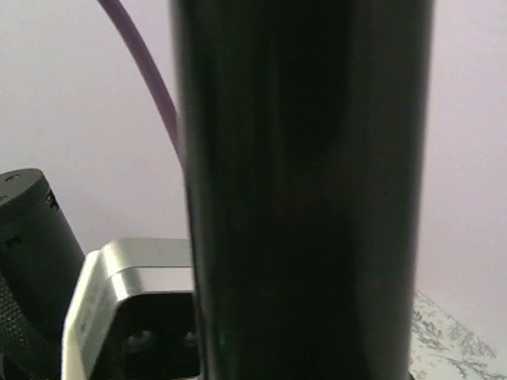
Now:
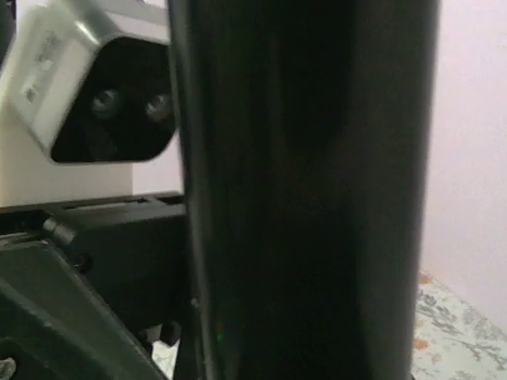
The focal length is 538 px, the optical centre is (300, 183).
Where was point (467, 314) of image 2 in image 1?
[453, 329]
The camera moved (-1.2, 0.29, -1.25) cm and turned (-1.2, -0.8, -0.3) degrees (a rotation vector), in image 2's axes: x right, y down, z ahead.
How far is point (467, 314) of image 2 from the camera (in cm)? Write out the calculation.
In image 1: (453, 329)
Lens distortion: small
Without the rotation = (453, 329) rotated by (1.2, 0.8, 0.3) degrees = (460, 318)
Disparity in x = 460 - 467 = -7 px, too small to triangulate
Depth ≈ 65.2 cm
